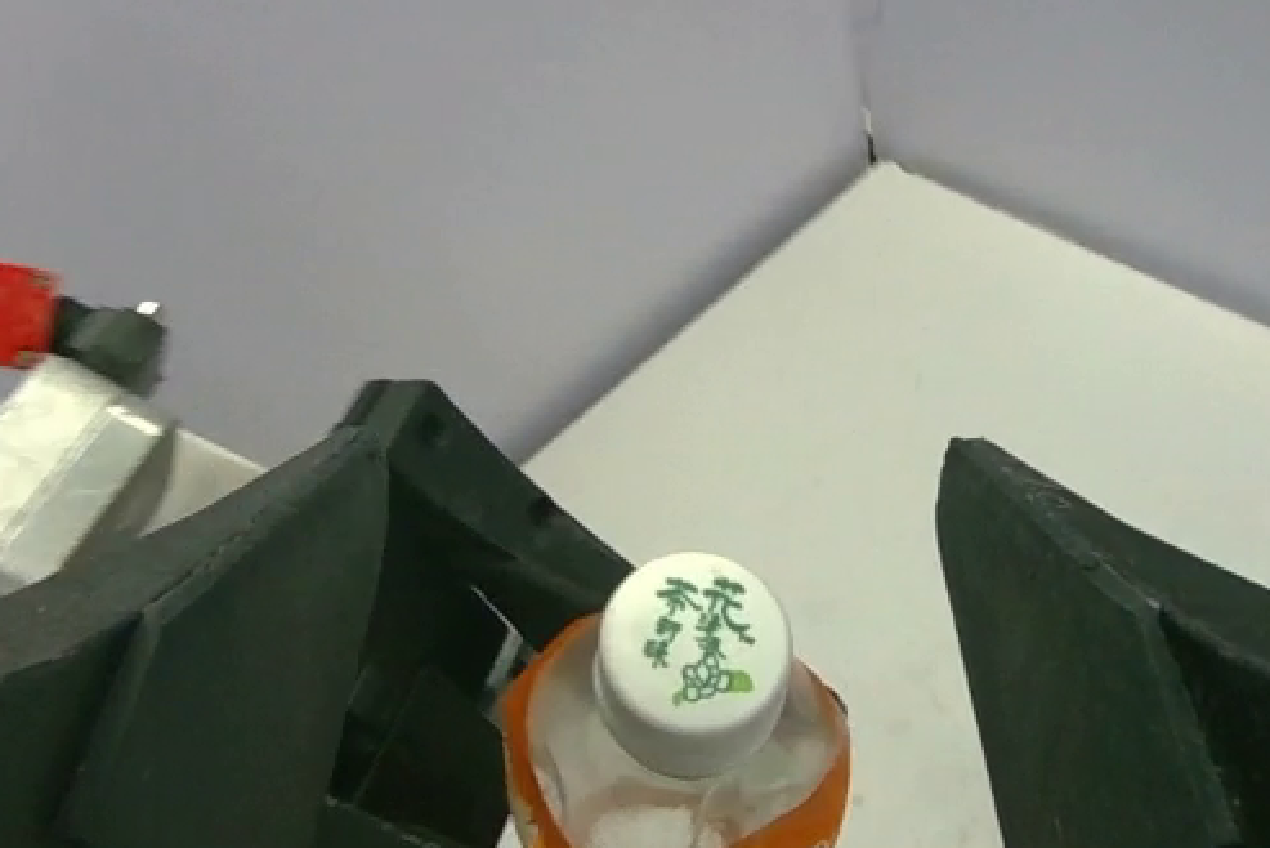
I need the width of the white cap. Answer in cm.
Just about 2.9 centimetres.
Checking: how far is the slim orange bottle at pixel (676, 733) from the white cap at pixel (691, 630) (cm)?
My estimate is 1.5 centimetres.
